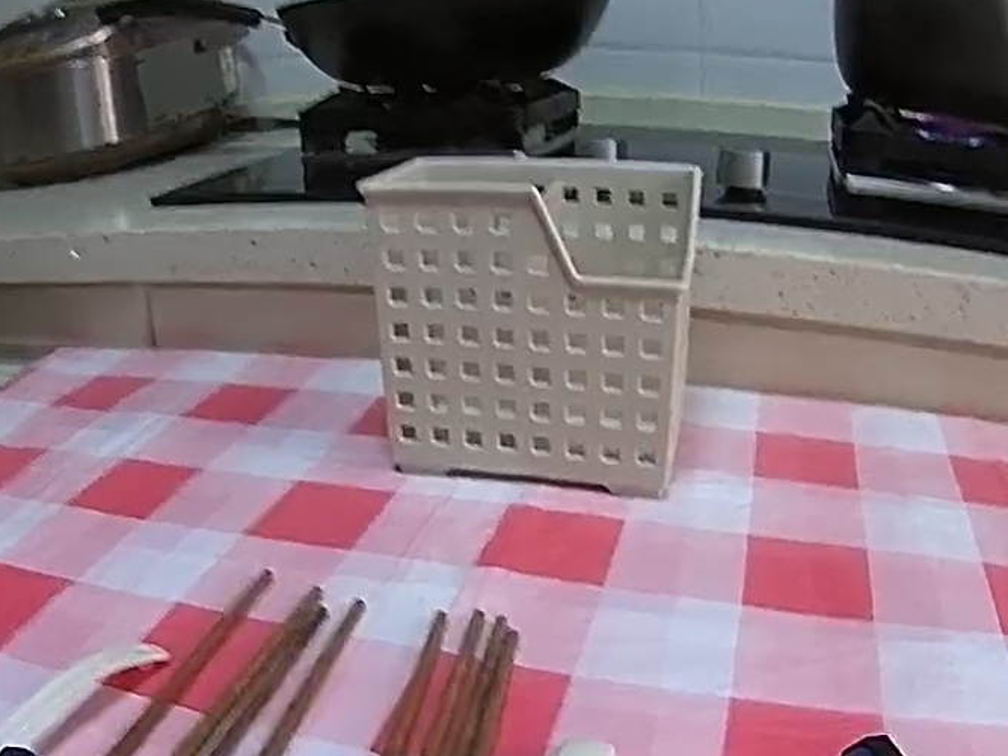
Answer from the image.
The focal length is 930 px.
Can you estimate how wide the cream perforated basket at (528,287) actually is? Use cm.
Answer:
Somewhere near 14.3cm.
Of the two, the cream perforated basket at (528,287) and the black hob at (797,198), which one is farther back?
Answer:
The black hob lies farther out.
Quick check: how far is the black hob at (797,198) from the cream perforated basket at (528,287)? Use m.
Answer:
Somewhere around 0.308m.
